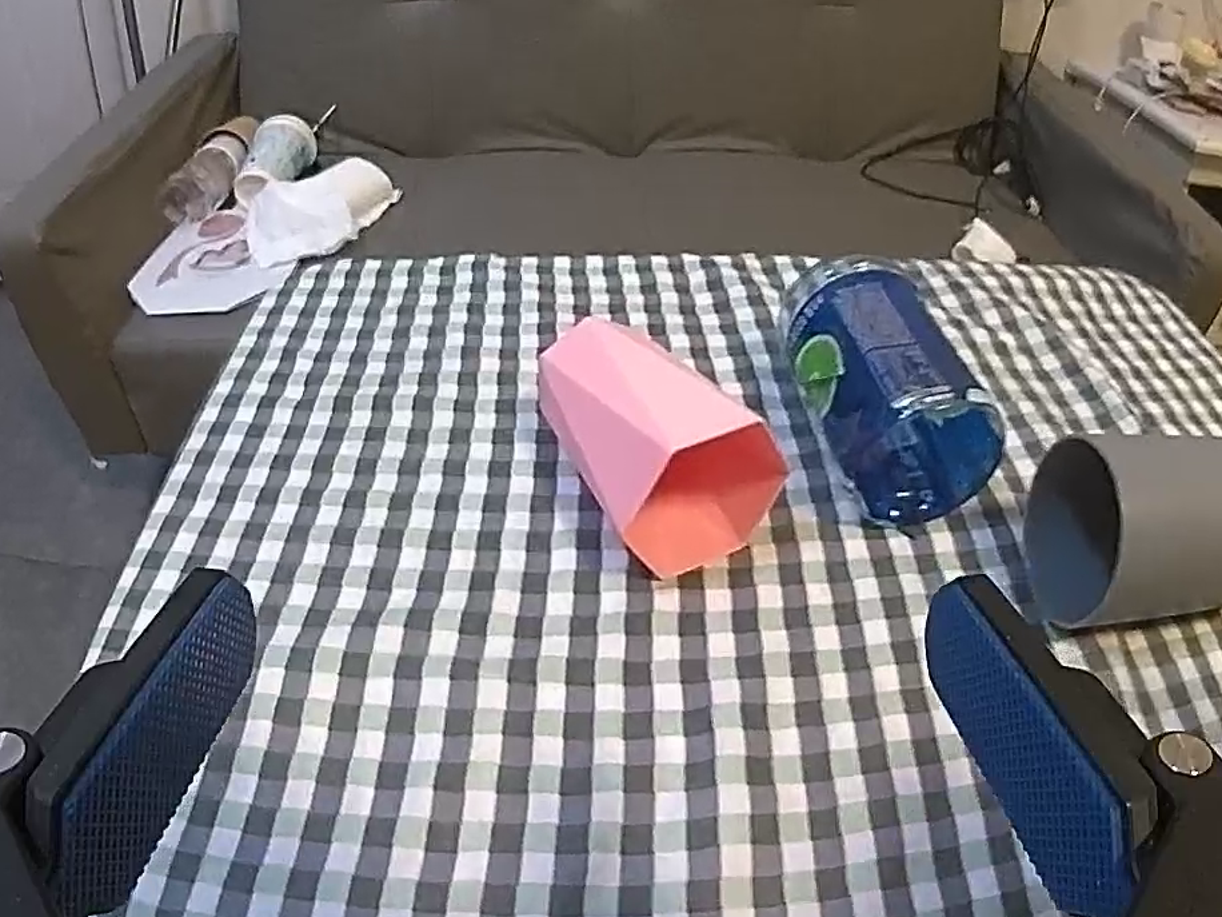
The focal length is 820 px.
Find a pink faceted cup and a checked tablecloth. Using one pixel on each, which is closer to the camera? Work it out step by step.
Pink faceted cup: at (661, 451), depth ≈ 26.0 cm
Checked tablecloth: at (514, 738), depth ≈ 23.3 cm
Comparison: 23.3 < 26.0
Closer to the camera: checked tablecloth
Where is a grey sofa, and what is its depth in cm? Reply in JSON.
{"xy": [621, 74], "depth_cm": 111.5}
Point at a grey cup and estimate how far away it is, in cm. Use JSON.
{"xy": [1161, 525], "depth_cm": 22.1}
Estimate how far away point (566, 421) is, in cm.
31.0
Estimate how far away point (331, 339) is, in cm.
41.2
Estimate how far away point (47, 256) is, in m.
0.72
